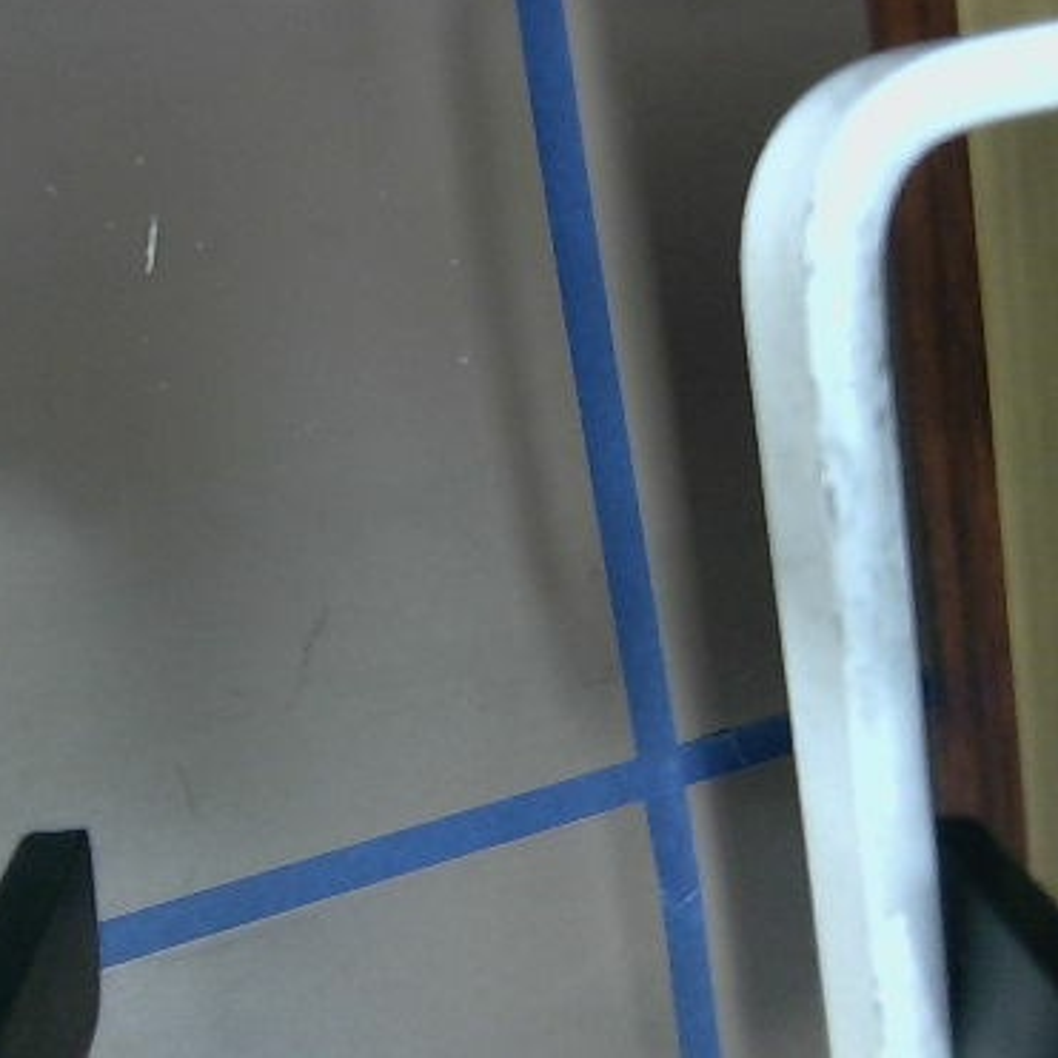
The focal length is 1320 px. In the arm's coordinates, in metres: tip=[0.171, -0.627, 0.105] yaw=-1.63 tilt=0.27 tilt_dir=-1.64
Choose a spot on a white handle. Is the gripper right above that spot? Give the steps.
White handle: at (842, 152)
Going straight down, the gripper lands at: (305, 611)
Gap right in the picture ≈ 0.015 m
Gap up in the picture ≈ 0.080 m
Picture right, in the arm's axes = (cos(yaw), sin(yaw)) = (cos(-1.63), sin(-1.63)) = (-0.059, -0.998)
Picture up, in the arm's axes = (-sin(yaw), cos(yaw)) = (0.998, -0.059)
Move = gap right × picture right + gap up × picture up = 0.015 × (-0.059, -0.998) + 0.080 × (0.998, -0.059) = (0.079, -0.020) m
New position = tip + move = (0.171, -0.627) + (0.079, -0.020) = (0.250, -0.647) m
Distance to move = √(0.079² + (-0.020)²) = 0.081 m
Lined up (within 0.02 m)? 0.081 ≥ 0.02, so no
